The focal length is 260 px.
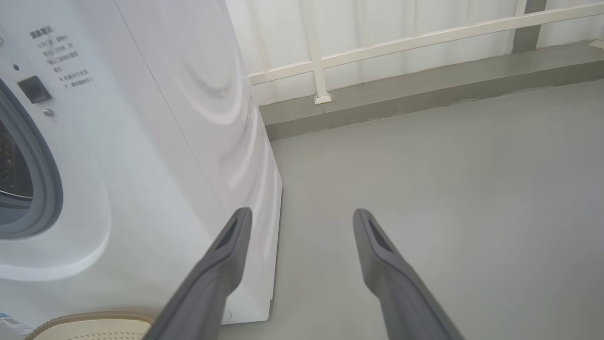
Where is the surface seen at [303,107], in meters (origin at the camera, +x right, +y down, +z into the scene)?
(0.002, -0.271, 1.159)

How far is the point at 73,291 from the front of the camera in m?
0.38

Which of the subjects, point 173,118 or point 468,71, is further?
point 468,71

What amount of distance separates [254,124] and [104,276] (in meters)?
0.41

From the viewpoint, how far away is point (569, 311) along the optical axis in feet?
1.26

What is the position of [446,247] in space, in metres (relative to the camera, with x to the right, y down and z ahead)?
(0.302, 0.162, 0.530)

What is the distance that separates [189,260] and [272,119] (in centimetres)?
86.0

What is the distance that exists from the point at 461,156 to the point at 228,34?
694mm

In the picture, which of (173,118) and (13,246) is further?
(13,246)

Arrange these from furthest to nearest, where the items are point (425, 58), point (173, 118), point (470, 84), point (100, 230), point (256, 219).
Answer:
point (425, 58)
point (470, 84)
point (256, 219)
point (100, 230)
point (173, 118)

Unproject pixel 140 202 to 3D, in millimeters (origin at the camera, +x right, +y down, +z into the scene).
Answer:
(-183, 37, 280)

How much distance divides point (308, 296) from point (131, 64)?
18.61 inches

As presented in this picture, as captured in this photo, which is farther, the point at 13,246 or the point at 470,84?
the point at 470,84

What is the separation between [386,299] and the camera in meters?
0.07

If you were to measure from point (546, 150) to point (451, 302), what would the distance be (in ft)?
1.85

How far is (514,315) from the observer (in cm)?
39.6

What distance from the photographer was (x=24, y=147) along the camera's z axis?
0.855 ft

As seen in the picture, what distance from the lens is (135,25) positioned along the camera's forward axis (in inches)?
9.63

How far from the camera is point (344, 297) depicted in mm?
484

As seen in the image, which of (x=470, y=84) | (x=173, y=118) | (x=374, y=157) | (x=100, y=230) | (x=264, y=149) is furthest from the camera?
(x=470, y=84)

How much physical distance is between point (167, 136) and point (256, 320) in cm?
37.0

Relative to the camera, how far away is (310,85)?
3.968 ft

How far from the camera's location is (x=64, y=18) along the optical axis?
7.35 inches
